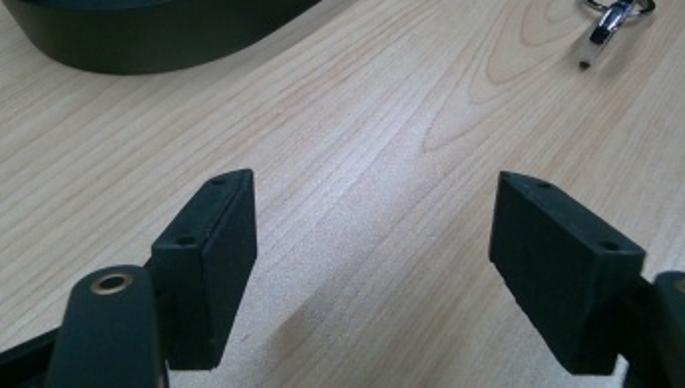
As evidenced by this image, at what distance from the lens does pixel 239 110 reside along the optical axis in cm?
16.6

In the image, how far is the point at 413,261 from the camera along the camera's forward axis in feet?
0.423

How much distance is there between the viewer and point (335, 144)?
0.509 ft

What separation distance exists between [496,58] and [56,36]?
0.590 feet

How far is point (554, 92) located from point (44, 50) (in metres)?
0.214

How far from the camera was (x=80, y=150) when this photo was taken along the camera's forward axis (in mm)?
156

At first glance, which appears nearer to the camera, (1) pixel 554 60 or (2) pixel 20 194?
(2) pixel 20 194

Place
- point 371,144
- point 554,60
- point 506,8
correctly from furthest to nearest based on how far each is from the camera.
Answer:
point 506,8, point 554,60, point 371,144

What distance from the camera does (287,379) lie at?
0.112 metres

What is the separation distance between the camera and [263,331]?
0.389ft

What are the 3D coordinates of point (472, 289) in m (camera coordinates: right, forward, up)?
(0.037, 0.124, -0.027)

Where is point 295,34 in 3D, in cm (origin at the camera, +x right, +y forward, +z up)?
(-2.1, 19.1, 7.2)

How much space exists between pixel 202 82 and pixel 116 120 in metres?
0.036

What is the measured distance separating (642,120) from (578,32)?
0.172 ft

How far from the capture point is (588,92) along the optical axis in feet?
0.543

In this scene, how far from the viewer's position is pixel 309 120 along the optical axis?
0.530ft

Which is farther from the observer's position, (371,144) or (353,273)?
(371,144)
